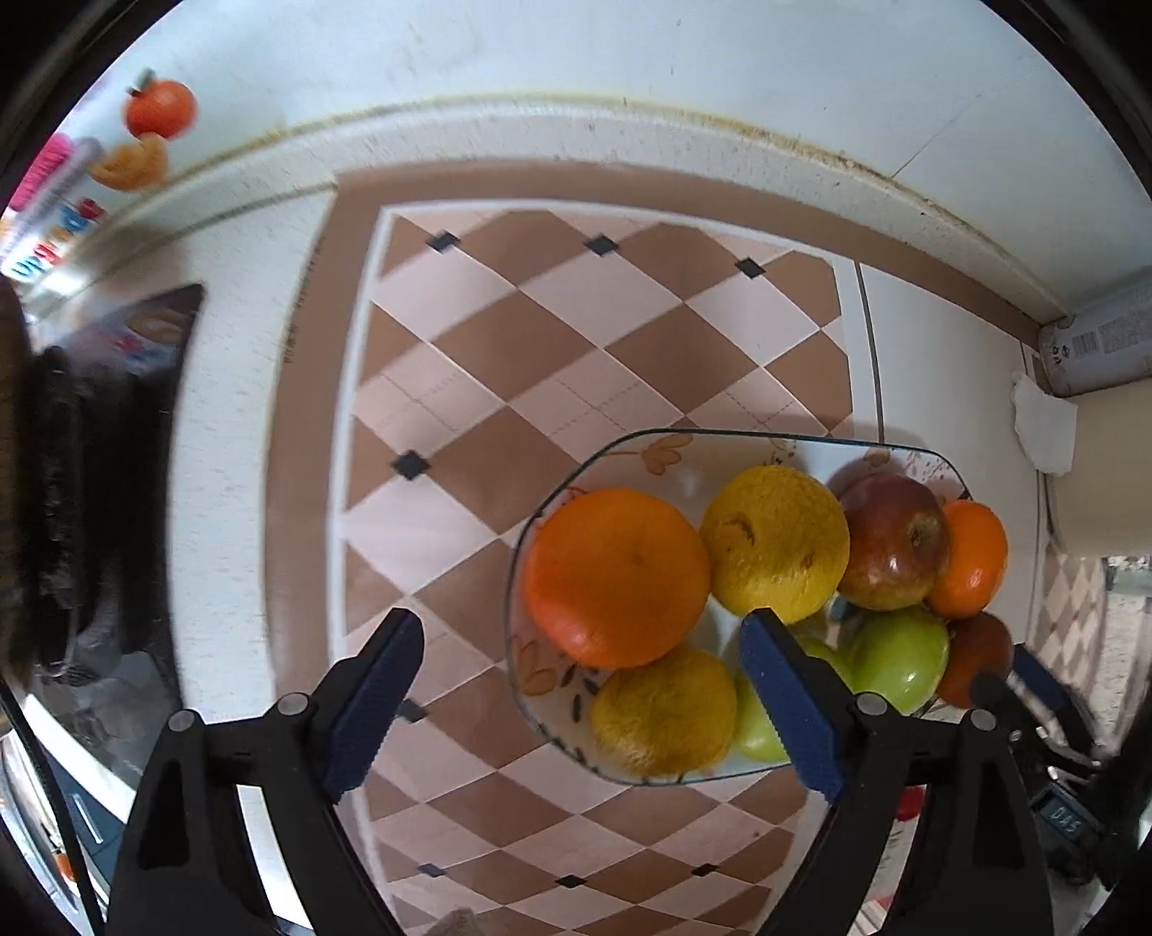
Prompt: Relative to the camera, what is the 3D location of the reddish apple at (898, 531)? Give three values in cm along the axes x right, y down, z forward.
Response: (12.8, 1.7, 14.3)

